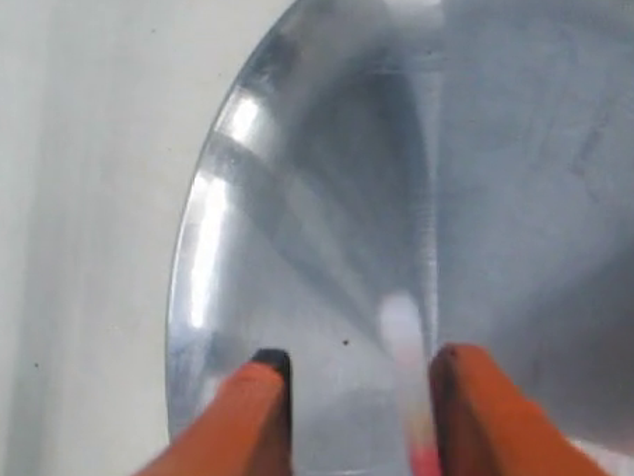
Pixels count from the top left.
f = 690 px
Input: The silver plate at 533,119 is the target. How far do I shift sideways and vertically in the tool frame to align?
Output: right by 42 millimetres / up by 34 millimetres
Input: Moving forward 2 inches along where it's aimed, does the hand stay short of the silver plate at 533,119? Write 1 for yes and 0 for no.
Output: 1
